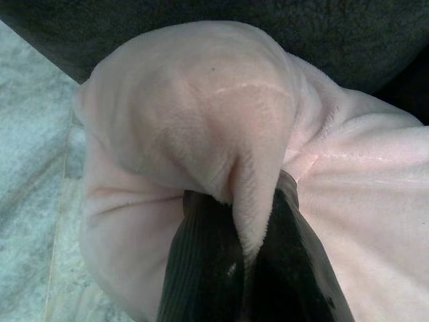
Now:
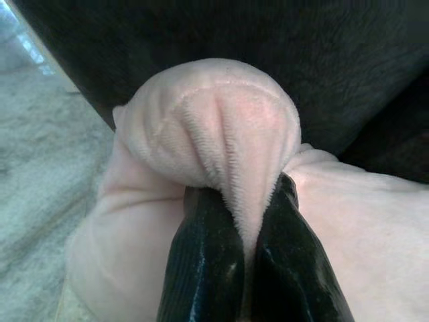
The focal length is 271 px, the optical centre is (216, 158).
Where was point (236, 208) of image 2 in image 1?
moved
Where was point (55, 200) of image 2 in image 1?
[29, 160]
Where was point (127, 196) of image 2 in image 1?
moved
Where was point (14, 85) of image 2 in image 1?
out of view
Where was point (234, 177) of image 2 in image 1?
moved
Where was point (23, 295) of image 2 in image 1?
[10, 263]
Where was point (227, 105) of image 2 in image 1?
moved
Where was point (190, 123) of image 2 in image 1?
moved
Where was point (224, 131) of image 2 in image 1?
moved
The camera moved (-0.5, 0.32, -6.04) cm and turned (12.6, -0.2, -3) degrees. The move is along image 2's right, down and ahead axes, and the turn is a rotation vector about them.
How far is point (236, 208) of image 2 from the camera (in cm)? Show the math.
Match in image 1: it moved, so can't triangulate
Depth by eye ≈ 6.2 cm
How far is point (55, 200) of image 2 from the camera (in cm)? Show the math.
Match in image 1: (29, 160)
Lens distortion: small
With the camera's turn undone = (29, 160) rotated by (-12.6, 0.2, 3) degrees = (25, 210)
Disparity in x = 25 - 55 = -30 px
Pixels from centre = 25 - 216 = -191 px
Depth = (focal length × move right - pixels from centre × move ahead) / disparity = (271 × (-0.5) - (-191) × (-6.04)) / (-30) = (-135.5 - 1153.64) / (-30) = -1289.14 / (-30) = 43.0 cm
